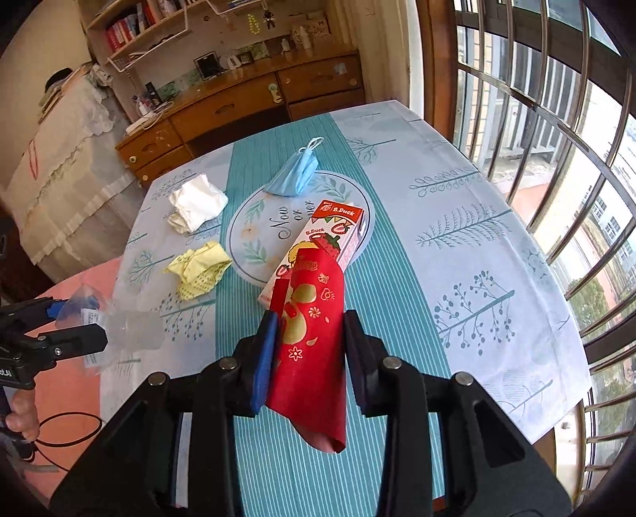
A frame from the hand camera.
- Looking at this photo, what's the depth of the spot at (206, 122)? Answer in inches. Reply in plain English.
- In this image, the depth of the spot at (206, 122) is roughly 35.8 in.
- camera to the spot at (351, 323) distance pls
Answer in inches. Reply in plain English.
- The estimated depth of the spot at (351, 323) from the camera is 4.2 in.
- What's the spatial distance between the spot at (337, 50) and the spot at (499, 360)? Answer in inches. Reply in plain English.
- The 3D distance between the spot at (337, 50) and the spot at (499, 360) comes to 45.8 in.
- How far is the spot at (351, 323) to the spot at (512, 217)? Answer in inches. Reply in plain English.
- The distance from the spot at (351, 323) to the spot at (512, 217) is 12.3 in.
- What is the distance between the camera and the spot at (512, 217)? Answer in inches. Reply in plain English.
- The camera sees the spot at (512, 217) at a depth of 10.0 in.
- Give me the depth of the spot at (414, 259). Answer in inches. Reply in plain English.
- The z-distance from the camera to the spot at (414, 259) is 10.3 in.
